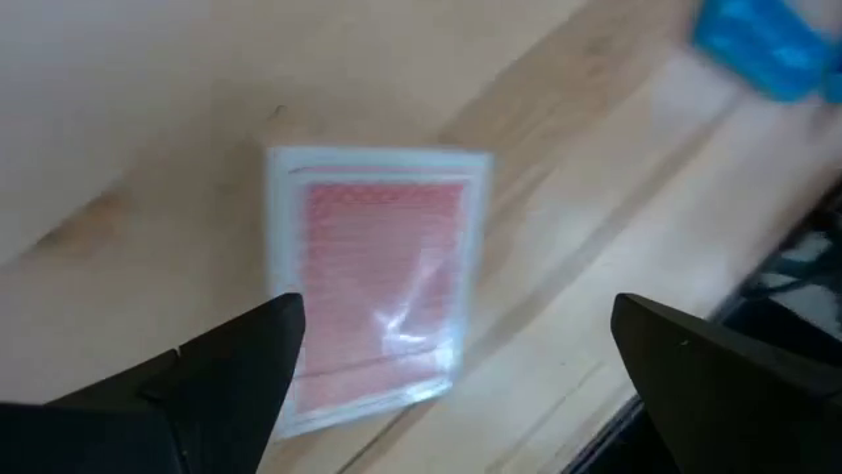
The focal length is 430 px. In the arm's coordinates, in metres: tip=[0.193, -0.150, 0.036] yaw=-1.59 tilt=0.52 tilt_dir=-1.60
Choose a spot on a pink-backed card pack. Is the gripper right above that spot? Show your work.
Pink-backed card pack: pixel (375, 210)
Going straight down, the gripper lands at: (385, 254)
Error right in the picture ≈ -0.004 m
Error up in the picture ≈ 0.017 m
Picture right, in the arm's axes = (cos(yaw), sin(yaw)) = (cos(-1.59), sin(-1.59)) = (-0.019, -1.000)
Picture up, in the arm's axes = (-sin(yaw), cos(yaw)) = (1.000, -0.019)
Move = error right × picture right + error up × picture up = -0.004 × (-0.019, -1.000) + 0.017 × (1.000, -0.019) = (0.017, 0.004) m
Target = tip + move = (0.193, -0.150) + (0.017, 0.004) = (0.210, -0.146) m
Length of the move = √(0.017² + 0.004²) = 0.017 m
Lined up (within 0.02 m)? 0.017 < 0.02, so yes
